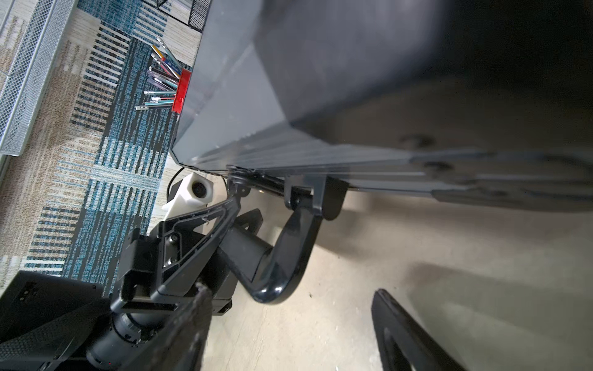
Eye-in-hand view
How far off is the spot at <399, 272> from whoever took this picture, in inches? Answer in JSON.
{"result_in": 4.3}
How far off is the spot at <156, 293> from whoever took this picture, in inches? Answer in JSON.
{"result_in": 6.4}
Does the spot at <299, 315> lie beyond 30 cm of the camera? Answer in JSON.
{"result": false}
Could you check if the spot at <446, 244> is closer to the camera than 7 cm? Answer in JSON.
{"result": false}
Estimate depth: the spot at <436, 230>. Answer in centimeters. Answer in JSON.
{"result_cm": 10.0}
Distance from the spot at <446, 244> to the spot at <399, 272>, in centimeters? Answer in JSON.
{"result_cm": 2.6}
